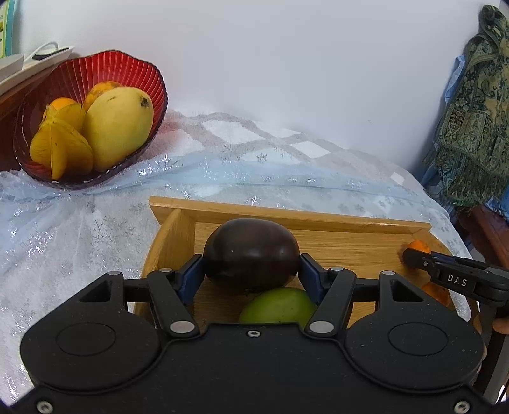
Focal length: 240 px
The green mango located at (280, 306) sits 11.8 centimetres from the camera.
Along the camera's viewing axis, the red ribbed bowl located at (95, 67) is 25.9 centimetres out.
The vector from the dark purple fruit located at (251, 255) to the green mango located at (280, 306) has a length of 3.2 centimetres.
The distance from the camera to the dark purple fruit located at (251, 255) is 12.3 centimetres.
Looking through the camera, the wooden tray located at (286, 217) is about 23.1 centimetres away.
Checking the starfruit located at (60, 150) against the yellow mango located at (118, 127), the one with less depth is the starfruit.
